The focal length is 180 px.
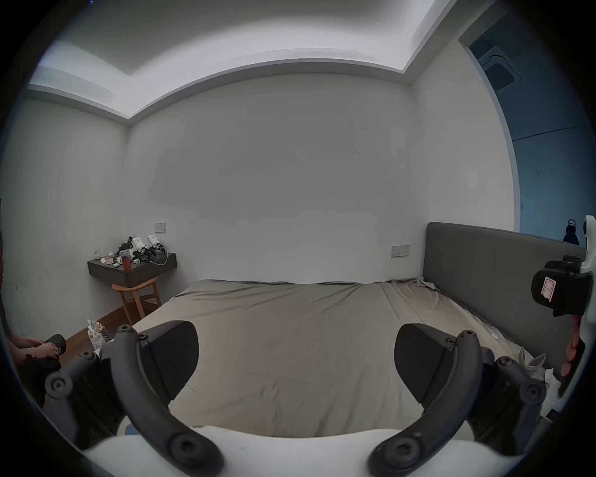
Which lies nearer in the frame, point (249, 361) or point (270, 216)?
point (249, 361)

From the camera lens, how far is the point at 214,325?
2.589 ft

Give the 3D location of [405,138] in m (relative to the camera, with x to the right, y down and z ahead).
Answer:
(0.912, -0.853, 1.164)

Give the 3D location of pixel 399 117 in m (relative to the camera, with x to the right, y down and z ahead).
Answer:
(0.891, -1.068, 1.134)

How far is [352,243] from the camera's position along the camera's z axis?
1320 mm

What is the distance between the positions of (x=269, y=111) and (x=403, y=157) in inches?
45.63

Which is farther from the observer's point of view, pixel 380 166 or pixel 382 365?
pixel 380 166

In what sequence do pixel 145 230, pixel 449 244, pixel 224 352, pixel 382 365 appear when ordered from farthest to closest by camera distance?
1. pixel 145 230
2. pixel 449 244
3. pixel 224 352
4. pixel 382 365

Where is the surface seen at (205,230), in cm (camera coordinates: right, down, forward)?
(-78.1, -7.5, 136.1)

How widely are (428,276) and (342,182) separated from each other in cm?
105.7

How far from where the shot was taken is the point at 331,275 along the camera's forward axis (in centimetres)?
136.5

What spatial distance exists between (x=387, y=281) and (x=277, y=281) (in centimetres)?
91.5

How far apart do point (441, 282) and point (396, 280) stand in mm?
400

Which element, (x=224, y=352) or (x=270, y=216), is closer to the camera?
(x=224, y=352)

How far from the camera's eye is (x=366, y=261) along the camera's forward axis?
133.5 centimetres

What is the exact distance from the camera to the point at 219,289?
1.23 metres

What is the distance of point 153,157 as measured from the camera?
127.8cm

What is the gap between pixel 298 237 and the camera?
1333 millimetres

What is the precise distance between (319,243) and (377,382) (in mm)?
1014

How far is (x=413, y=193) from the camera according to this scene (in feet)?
4.04

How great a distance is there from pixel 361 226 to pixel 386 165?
1.788 ft

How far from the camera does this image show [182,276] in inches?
56.95

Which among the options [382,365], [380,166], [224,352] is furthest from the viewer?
[380,166]
